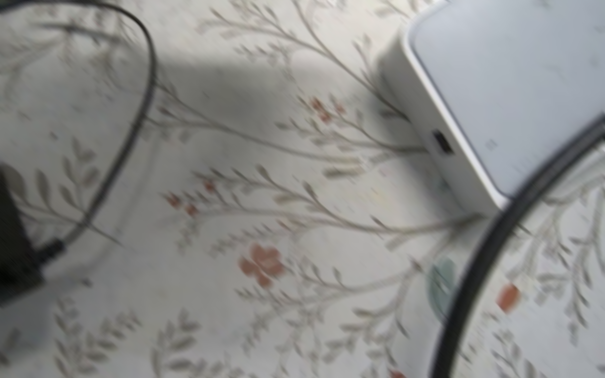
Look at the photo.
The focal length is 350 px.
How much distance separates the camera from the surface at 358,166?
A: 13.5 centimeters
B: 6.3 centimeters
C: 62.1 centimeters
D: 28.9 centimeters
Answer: A: 13.5 centimeters
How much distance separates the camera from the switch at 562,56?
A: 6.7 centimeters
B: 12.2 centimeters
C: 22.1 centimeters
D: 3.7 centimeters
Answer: B: 12.2 centimeters
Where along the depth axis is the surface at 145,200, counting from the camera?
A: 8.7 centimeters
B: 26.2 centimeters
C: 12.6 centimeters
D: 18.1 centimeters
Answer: C: 12.6 centimeters
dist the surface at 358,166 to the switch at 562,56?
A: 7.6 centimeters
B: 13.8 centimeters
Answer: A: 7.6 centimeters
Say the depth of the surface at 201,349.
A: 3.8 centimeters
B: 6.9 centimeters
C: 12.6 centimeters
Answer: C: 12.6 centimeters
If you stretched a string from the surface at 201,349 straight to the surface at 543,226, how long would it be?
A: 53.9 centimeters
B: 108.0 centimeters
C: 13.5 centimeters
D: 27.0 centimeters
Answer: C: 13.5 centimeters
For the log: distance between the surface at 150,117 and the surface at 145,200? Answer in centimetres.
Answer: 2.9 centimeters
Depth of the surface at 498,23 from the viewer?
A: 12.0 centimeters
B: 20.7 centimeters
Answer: A: 12.0 centimeters
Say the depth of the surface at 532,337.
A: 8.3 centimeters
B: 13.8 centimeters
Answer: B: 13.8 centimeters
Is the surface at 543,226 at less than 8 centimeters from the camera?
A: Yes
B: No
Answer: B: No
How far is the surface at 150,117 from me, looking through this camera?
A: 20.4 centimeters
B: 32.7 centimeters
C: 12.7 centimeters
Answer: C: 12.7 centimeters
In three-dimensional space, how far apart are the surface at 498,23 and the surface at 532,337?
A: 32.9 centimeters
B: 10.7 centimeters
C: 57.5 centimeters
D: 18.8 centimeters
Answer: B: 10.7 centimeters
